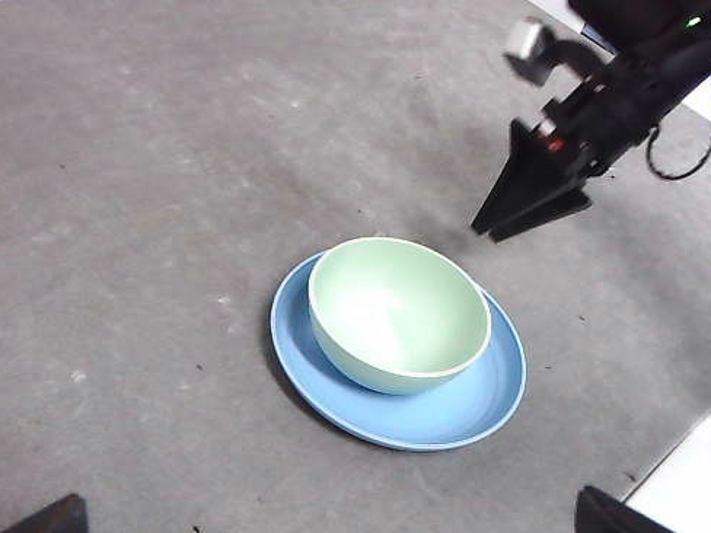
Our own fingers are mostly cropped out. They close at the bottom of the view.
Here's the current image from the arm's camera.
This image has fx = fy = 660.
Question: How far laterally do the gripper fingers have to travel to be aligned with the green bowl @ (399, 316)? Roughly is fine.
Answer: right 5 cm

Question: Sideways move to line up with the blue plate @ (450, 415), please. Roughly is fine.
Answer: right 8 cm

Question: With 25 cm more along my pointing direction, would I still be short of the green bowl? Reply YES or NO.
Answer: YES

